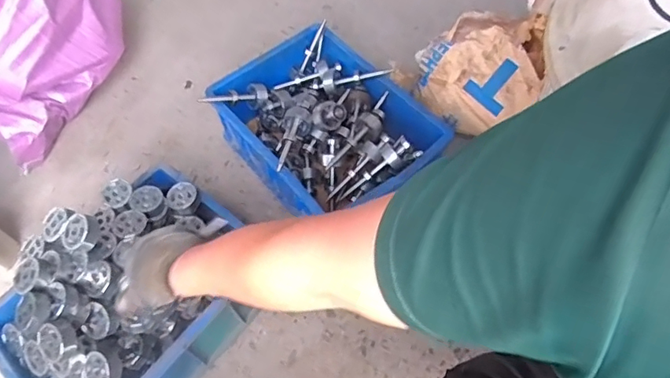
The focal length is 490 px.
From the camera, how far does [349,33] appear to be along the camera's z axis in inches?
51.05

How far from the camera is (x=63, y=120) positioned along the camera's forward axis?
1.076 metres

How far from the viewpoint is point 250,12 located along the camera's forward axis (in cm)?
126.9

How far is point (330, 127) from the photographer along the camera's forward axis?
0.903m

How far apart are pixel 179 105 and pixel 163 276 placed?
2.147 feet

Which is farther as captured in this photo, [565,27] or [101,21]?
[101,21]

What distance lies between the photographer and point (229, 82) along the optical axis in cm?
96.4

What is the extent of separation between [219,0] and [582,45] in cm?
94.4

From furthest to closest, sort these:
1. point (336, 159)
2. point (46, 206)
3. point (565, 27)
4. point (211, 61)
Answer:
point (211, 61), point (46, 206), point (336, 159), point (565, 27)

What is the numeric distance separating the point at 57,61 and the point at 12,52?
0.081 m

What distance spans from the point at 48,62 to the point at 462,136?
0.840 metres

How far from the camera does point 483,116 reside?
0.939 metres

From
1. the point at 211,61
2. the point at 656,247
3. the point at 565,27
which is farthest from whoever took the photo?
the point at 211,61

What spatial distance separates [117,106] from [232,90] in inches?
14.51

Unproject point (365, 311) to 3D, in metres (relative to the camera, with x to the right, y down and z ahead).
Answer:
(0.022, 0.089, 0.357)

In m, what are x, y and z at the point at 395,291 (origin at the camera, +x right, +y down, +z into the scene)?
(0.038, 0.065, 0.309)

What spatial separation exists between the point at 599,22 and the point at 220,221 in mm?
571

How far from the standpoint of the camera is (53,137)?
3.486 feet

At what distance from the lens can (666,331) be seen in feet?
0.573

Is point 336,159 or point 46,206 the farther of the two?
point 46,206

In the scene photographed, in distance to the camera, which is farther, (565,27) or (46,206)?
(46,206)

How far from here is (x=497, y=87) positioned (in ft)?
2.986

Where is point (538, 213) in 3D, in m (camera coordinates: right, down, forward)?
(0.084, 0.010, 0.207)
